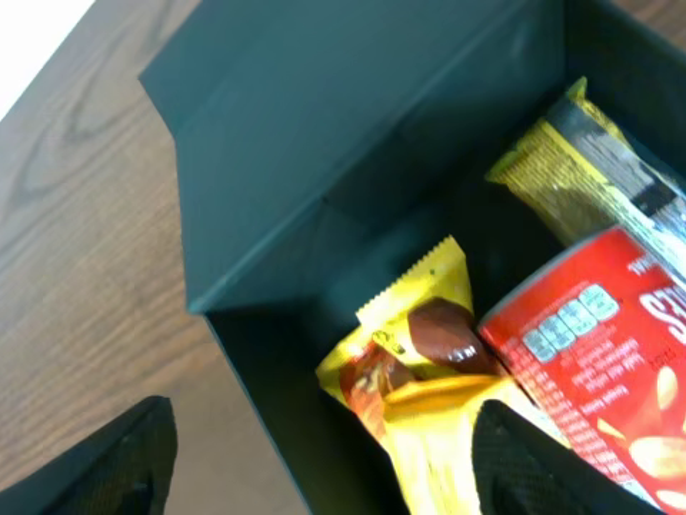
Q: I wonder if the surface at 65,200 is further away from the camera than the surface at 619,364.
A: Yes.
Q: Out of the surface at 666,249 and the surface at 185,158, which one is the farther away?
A: The surface at 185,158.
Q: Can you tell how far the surface at 575,405 is from the camera, in inches? Roughly is fine.
A: ~6 in.
Q: Distance of the surface at 403,431 from the lens, in inches? Roughly is fine.
A: ~7 in.
Q: Tell me how far into the scene the surface at 559,45 sits, measured from the camera. In inches, please. Roughly is fine.
A: ~8 in.
Q: What's the as-the-crow-flies distance from the surface at 666,249 to the surface at 65,200, in inches? Roughly is fine.
A: ~17 in.
Q: What distance separates the surface at 575,405 from the surface at 559,45, in inches? Roughly is fine.
A: ~6 in.
